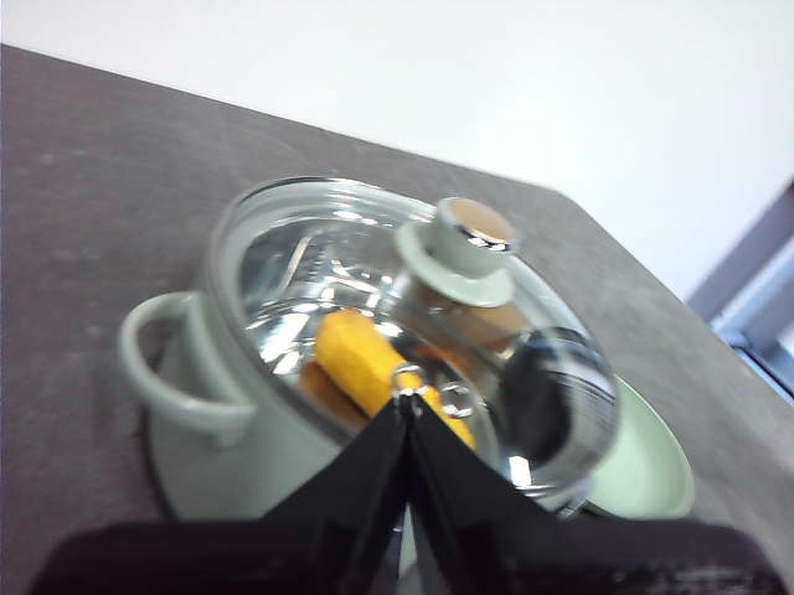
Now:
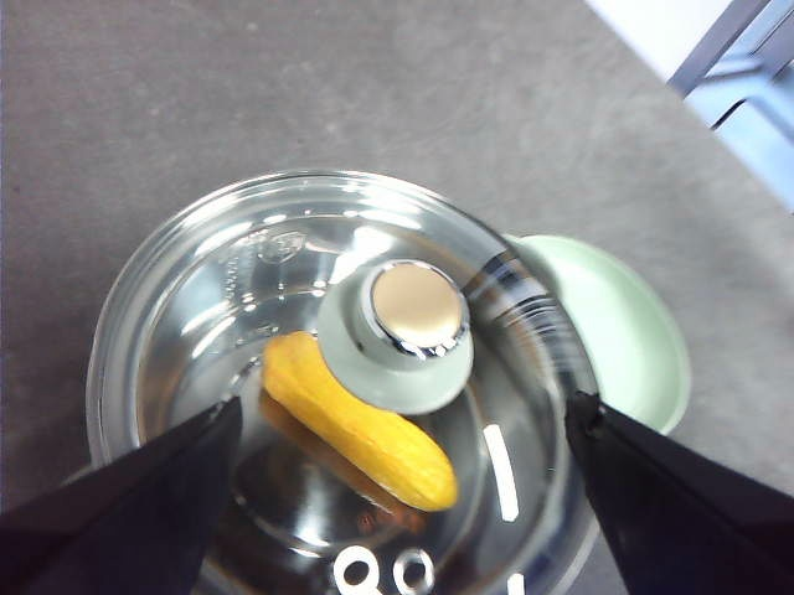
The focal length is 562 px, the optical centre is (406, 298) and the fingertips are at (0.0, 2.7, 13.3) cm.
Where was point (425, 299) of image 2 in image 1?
[488, 222]
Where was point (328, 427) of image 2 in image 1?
[366, 380]
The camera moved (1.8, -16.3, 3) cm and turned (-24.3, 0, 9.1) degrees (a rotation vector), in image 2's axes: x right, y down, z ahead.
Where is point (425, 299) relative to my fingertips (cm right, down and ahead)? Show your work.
Same point in image 1: (488, 222)
Lens distortion: small
With the camera's turn undone = (488, 222) rotated by (24.3, 0, -9.1) degrees = (466, -68)
Parallax in y = -68 - 299 = -367 px
Pixels from centre = -68 - 298 = -366 px
Depth = (focal length * move down - pixels from centre * move ahead) / parallax = (562 * (-16.3) - (-366) * 3) / (-367) = (-9160.6 - (-1098)) / (-367) = -8062.6 / (-367) = 22.0 cm
Right of the camera = (x - centre x) * depth / focal length = (425 - 406) * 22.0 / 562 = 0.7 cm
Down from the camera = (y - centre y) * depth / focal length = (299 - 298) * 22.0 / 562 = 0.0 cm
Offset = (right, down, depth) - fingertips = (0.7, 0.0, 22.0) - (0.0, 2.7, 13.3) = (0.7, -2.7, 8.7) cm
If I closed now, would that point be between the fingertips? no
